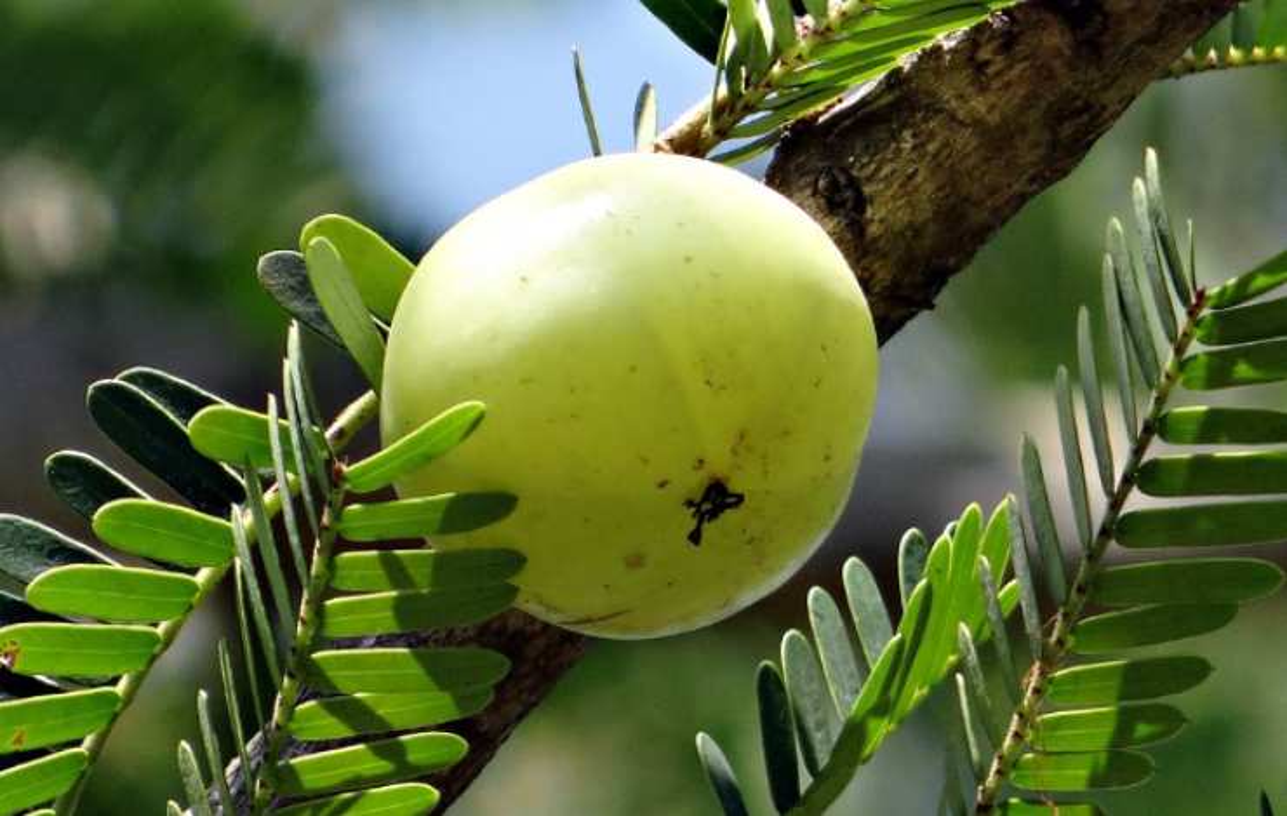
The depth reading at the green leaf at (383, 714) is 181 millimeters.
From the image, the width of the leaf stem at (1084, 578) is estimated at 1 millimeter.
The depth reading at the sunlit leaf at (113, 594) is 181 millimeters.
